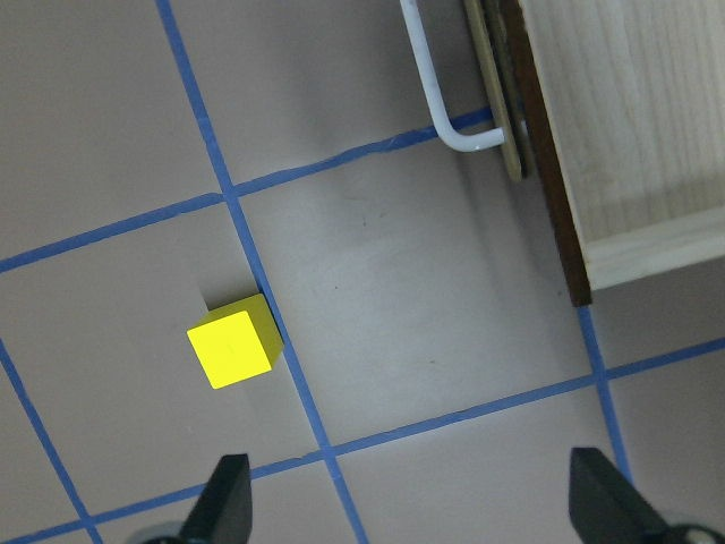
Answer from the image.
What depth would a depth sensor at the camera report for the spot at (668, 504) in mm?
465
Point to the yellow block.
(236, 341)
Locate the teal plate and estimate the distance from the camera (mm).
Can't see any teal plate
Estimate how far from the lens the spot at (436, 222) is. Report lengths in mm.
411
